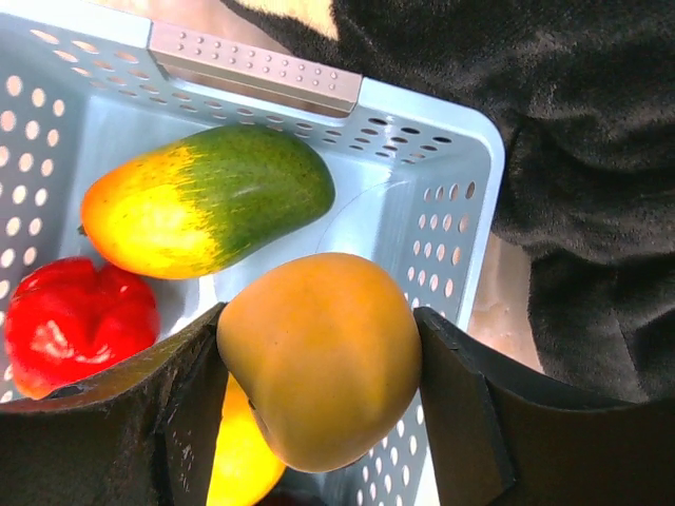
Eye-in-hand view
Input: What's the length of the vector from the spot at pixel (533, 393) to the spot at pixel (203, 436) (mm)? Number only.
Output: 79
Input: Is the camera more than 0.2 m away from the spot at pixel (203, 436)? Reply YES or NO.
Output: NO
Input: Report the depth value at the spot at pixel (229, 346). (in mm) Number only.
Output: 112
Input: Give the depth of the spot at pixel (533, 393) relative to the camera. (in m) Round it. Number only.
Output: 0.07
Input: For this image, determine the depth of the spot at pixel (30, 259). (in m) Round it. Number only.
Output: 0.20
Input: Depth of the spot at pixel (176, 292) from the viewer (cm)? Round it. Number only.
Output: 23
